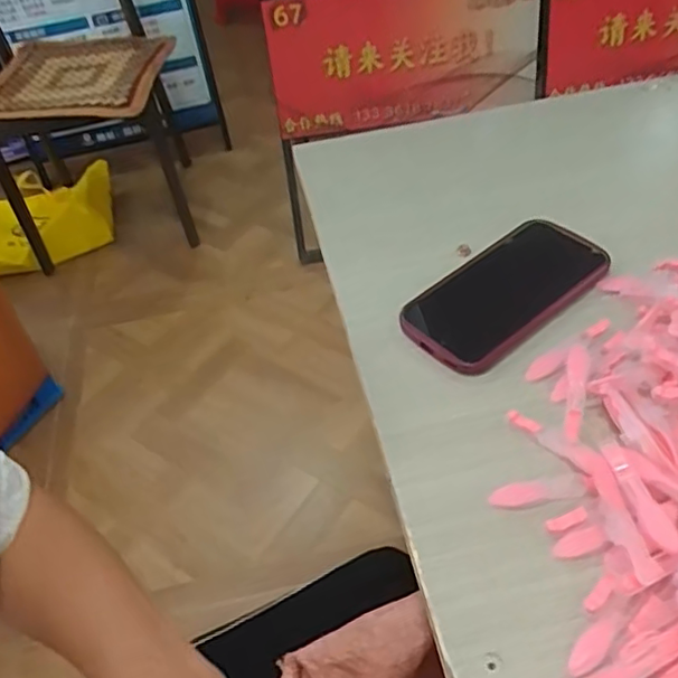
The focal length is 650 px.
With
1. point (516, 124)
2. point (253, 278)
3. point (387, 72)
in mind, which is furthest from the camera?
point (253, 278)

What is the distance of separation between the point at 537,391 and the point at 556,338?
50 millimetres

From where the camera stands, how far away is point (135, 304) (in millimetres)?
1598

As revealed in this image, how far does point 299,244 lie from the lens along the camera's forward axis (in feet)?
5.390

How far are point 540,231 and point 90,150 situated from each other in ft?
5.514

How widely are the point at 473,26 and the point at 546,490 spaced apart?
1.202 m

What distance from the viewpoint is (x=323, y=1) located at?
4.084 feet

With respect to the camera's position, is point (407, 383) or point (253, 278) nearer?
point (407, 383)

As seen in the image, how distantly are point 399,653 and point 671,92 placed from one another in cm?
60.3

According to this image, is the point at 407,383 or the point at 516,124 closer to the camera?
the point at 407,383

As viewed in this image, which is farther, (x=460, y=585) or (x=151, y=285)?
(x=151, y=285)

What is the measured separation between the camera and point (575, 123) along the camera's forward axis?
65.0 centimetres

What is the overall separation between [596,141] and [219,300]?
43.91 inches

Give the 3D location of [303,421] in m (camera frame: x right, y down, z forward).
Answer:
(-0.073, 0.169, 1.343)

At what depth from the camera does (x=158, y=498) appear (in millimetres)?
1258

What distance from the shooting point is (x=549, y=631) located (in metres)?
0.338

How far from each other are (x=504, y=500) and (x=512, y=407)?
7.2 centimetres

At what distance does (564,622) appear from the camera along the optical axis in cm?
33.9

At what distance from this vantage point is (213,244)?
1.712 metres

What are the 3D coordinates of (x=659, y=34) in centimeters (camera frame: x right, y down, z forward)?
(67.0, -63.7, 136.1)

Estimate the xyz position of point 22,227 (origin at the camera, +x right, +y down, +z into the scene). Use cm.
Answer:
(-81.7, -28.8, 168.5)

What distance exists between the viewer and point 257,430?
1.362 metres

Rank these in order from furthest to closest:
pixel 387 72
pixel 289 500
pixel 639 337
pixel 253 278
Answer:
pixel 253 278
pixel 387 72
pixel 289 500
pixel 639 337
